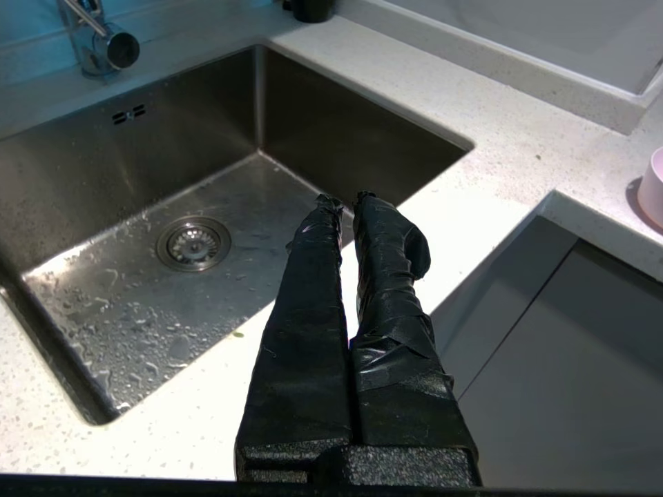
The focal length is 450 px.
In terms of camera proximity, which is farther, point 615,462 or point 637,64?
point 615,462

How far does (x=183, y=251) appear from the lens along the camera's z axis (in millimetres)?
665

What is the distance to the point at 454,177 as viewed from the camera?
1.657ft

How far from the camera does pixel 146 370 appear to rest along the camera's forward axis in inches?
20.79

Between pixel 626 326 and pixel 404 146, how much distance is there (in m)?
0.345

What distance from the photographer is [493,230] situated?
0.454m

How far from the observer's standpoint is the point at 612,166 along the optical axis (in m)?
0.550

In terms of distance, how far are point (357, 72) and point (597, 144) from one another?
32.1 centimetres

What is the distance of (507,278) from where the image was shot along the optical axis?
2.094 ft

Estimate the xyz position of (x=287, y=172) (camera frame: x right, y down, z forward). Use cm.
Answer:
(-7.9, -13.5, 80.9)

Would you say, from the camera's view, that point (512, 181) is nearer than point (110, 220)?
Yes

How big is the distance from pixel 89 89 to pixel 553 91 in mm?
615

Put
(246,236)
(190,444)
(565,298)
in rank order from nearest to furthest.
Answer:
(190,444) < (565,298) < (246,236)

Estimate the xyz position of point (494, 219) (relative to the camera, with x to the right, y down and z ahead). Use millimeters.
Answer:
(162, -29, 465)

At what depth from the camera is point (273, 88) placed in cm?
74.3

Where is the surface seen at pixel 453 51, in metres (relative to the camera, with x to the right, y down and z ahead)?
(0.180, -0.292, 0.688)

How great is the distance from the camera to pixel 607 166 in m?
0.549

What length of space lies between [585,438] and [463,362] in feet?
0.659

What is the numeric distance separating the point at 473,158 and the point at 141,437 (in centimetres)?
44.3

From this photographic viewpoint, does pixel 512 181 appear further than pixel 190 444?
Yes

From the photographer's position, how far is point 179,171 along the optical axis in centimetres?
72.2

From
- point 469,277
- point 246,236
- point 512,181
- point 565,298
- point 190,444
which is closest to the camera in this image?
point 190,444

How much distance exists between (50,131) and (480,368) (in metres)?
0.734
